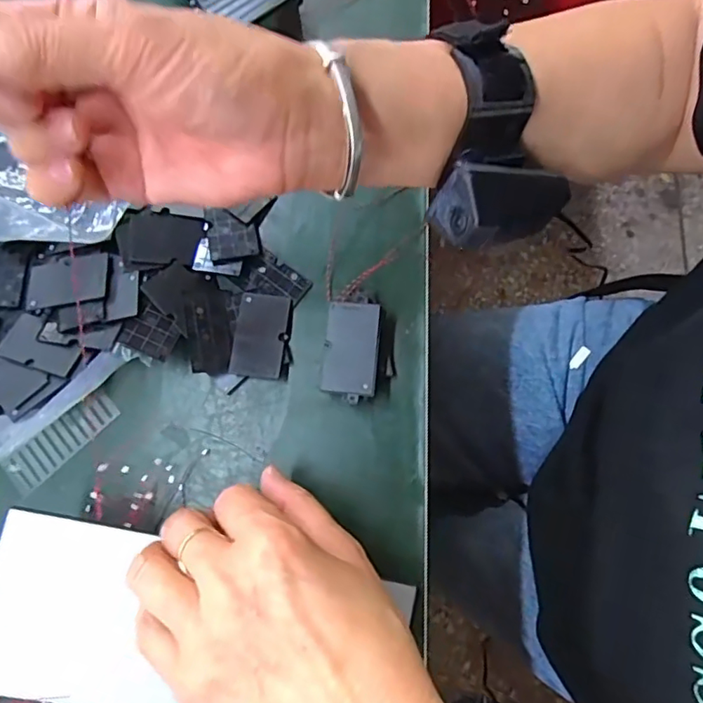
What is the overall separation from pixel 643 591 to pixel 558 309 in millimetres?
284

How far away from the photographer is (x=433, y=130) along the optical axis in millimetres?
239

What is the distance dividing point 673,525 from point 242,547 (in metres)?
0.20

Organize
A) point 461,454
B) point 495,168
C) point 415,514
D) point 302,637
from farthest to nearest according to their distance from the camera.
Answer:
point 461,454, point 415,514, point 495,168, point 302,637

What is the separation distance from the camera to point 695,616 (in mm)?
234

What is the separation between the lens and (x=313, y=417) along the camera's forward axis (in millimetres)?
310

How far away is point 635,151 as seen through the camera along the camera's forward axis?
11.49 inches

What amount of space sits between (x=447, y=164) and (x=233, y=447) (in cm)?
18.8

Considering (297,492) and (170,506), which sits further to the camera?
(170,506)

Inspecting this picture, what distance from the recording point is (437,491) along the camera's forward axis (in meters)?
0.49

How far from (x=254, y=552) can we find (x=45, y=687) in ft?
0.45

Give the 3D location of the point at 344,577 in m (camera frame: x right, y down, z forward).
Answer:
(-0.003, 0.090, 0.221)

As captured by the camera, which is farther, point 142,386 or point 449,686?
point 449,686

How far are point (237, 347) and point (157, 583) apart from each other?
133mm

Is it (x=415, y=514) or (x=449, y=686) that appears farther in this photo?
(x=449, y=686)

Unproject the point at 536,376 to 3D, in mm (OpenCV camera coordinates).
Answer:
(154, 21, 460)

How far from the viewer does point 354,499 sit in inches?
11.92

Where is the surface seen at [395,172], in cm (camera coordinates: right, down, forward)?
(2.0, -8.3, 25.7)

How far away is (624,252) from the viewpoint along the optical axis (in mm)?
1057

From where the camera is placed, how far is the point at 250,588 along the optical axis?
0.21 metres

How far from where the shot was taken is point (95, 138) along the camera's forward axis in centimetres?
22.6

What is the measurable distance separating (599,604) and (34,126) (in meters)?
0.35

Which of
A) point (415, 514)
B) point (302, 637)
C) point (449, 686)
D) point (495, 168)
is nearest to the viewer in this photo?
point (302, 637)
